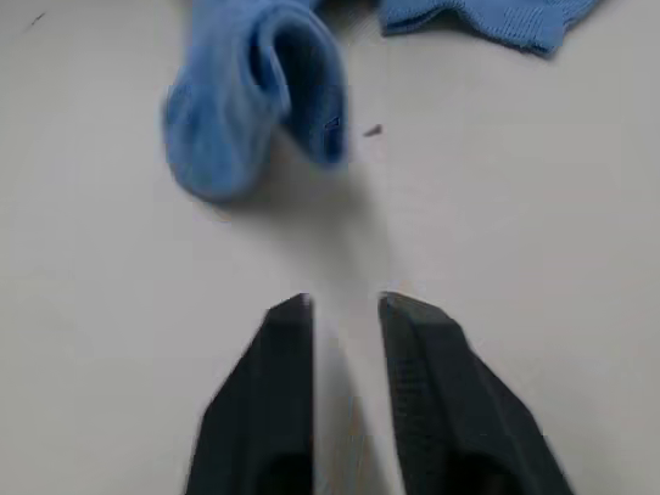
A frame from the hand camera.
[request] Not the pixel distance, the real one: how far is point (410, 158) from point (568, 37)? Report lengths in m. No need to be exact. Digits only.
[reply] 0.08
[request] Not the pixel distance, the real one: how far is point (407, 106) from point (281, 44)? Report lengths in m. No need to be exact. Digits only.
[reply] 0.07
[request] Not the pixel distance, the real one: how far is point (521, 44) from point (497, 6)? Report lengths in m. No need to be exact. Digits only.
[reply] 0.02
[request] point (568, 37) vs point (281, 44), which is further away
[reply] point (568, 37)
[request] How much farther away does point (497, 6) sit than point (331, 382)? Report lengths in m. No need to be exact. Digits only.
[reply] 0.06
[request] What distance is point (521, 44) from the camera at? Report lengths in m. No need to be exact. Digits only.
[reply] 0.17
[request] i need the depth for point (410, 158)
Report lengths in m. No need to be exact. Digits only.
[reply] 0.15
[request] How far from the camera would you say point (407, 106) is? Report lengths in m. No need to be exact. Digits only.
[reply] 0.16
